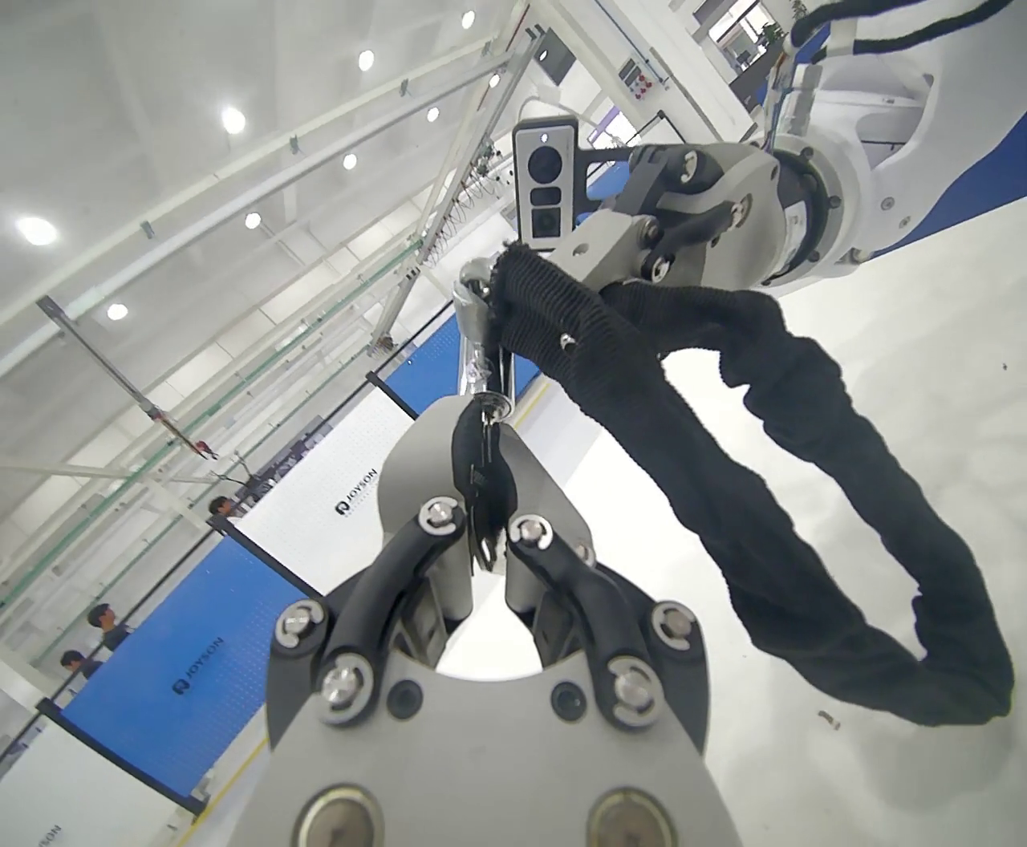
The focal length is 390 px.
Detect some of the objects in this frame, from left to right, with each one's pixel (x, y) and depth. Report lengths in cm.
blue partition panel: [173, 696], 220.5 cm
white partition panel: [322, 522], 268.3 cm
blue partition panel: [430, 374], 317.1 cm
blue partition panel: [805, 54], 14.5 cm

